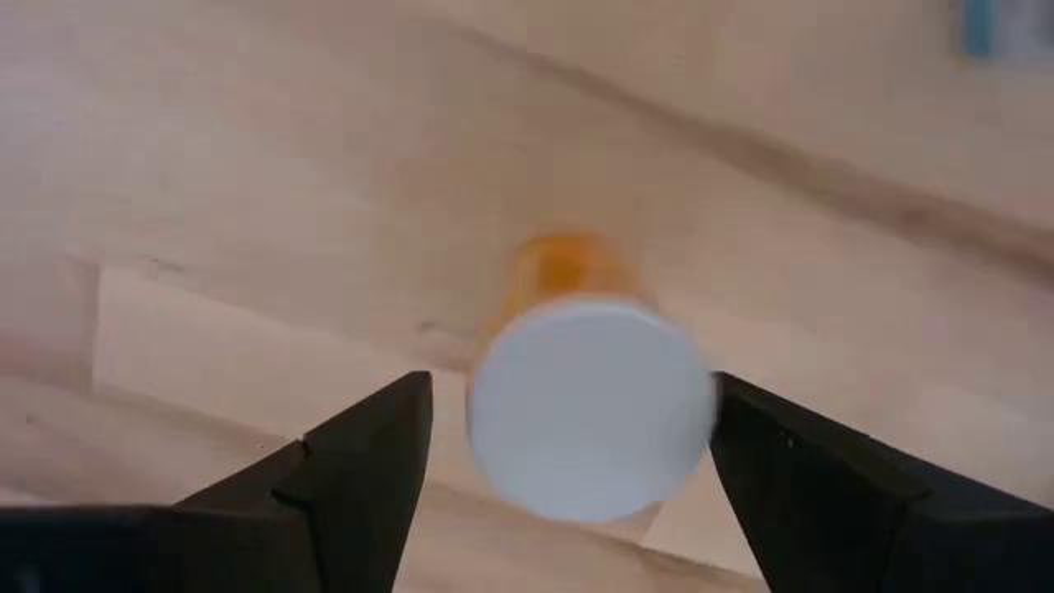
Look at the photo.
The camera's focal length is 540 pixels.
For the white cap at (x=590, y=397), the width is 4.4 centimetres.
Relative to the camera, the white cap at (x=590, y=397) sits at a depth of 9.2 centimetres.
